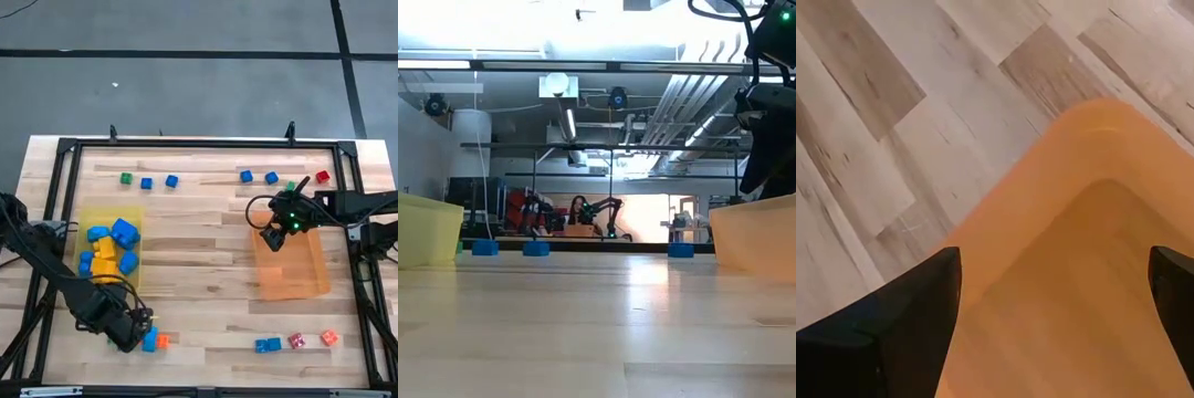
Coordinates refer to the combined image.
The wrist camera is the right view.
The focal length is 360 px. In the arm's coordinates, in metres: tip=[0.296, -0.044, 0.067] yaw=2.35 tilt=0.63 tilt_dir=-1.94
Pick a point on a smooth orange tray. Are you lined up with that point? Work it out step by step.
Smooth orange tray: pixel (1094, 144)
Spot straight below the gripper: (1090, 268)
Offset right in the image ≈ 0.008 m
Offset up in the image ≈ 0.052 m
Image right, in the arm's axes = (cos(yaw), sin(yaw)) = (cos(2.35), sin(2.35)) = (-0.703, 0.711)
Image up, in the arm's axes = (-sin(yaw), cos(yaw)) = (-0.711, -0.703)
Move = offset right · image right + offset up · image up = 0.008 · (-0.703, 0.711) + 0.052 · (-0.711, -0.703) = (-0.043, -0.031) m
Goal = tip + move = (0.296, -0.044) + (-0.043, -0.031) = (0.253, -0.075) m
Distance to move = √((-0.043)² + (-0.031)²) = 0.053 m
Lined up (within 0.02 m)? 0.053 ≥ 0.02, so no
